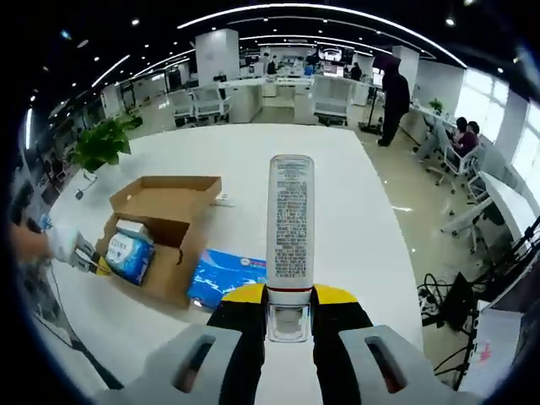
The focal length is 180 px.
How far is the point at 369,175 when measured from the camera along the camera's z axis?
57.2cm

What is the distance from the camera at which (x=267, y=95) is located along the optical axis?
162.28 inches

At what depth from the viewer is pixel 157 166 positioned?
2.054ft

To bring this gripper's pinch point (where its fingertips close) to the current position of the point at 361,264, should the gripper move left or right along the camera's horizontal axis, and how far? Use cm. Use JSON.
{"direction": "right", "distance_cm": 15.7}

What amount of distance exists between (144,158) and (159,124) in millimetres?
3878

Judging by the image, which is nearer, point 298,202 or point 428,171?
point 298,202

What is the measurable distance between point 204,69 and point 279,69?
2239mm

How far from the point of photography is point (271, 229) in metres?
0.097

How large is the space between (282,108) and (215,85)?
185.7 cm

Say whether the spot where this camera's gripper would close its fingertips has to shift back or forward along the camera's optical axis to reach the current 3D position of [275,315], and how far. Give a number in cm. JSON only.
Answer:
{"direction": "back", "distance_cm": 3.4}

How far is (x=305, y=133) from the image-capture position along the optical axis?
0.801m

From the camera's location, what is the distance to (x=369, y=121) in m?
2.885

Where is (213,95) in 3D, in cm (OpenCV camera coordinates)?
(-109.7, -172.6, 225.5)

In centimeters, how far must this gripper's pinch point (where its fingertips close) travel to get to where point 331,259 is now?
25.1

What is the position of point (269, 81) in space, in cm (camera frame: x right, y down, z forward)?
(-23.8, -220.4, 260.1)

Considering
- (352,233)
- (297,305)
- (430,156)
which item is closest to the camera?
(297,305)

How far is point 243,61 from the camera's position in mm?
3979

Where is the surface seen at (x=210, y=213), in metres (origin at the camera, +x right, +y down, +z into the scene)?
(-0.189, 0.021, 0.438)

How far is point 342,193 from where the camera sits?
1.639ft

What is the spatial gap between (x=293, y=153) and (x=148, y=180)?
0.521 metres

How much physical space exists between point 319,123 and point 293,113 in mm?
1016

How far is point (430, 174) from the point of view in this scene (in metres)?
2.085

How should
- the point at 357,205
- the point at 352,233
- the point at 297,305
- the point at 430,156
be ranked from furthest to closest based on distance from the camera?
the point at 430,156 → the point at 357,205 → the point at 352,233 → the point at 297,305

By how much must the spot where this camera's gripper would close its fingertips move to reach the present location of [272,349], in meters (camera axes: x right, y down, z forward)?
(-0.030, 0.188, 0.101)

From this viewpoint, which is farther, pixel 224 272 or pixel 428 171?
pixel 428 171

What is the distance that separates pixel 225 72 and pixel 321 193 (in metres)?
5.442

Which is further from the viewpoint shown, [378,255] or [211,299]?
[378,255]
